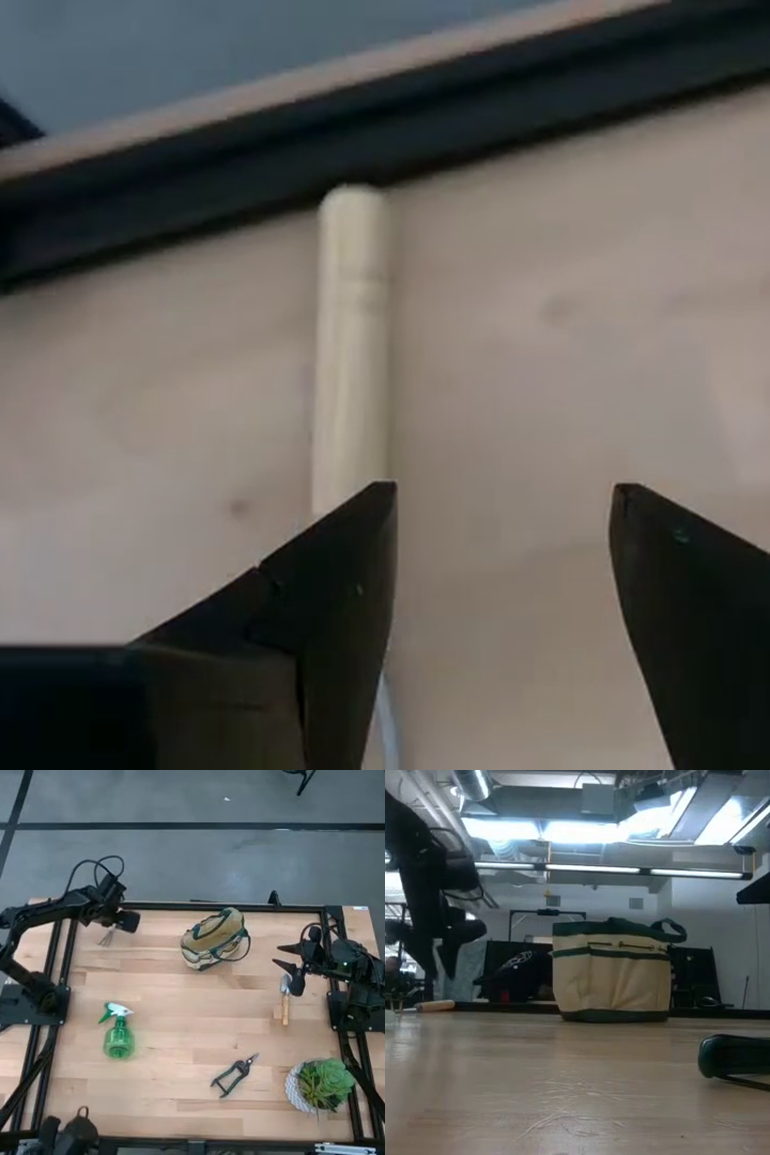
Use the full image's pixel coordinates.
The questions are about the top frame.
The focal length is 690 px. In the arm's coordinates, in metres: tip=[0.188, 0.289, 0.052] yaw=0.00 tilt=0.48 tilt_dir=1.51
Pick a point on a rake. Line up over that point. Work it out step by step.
Rake: pixel (352, 340)
Spot straight below the gripper: (474, 503)
Gap right in the image ≈ -0.029 m
Gap up in the image ≈ 0.037 m
Image right, in the arm's axes = (cos(yaw), sin(yaw)) = (cos(0.00), sin(0.00)) = (1.000, 0.000)
Image up, in the arm's axes = (-sin(yaw), cos(yaw)) = (0.000, 1.000)
Move = gap right · image right + gap up · image up = -0.029 · (1.000, 0.000) + 0.037 · (0.000, 1.000) = (-0.029, 0.037) m
Target = tip + move = (0.188, 0.289) + (-0.029, 0.037) = (0.159, 0.326) m
Length of the move = √((-0.029)² + 0.037²) = 0.047 m
Lined up before the move (within 0.02 m)? 0.047 ≥ 0.02, so no
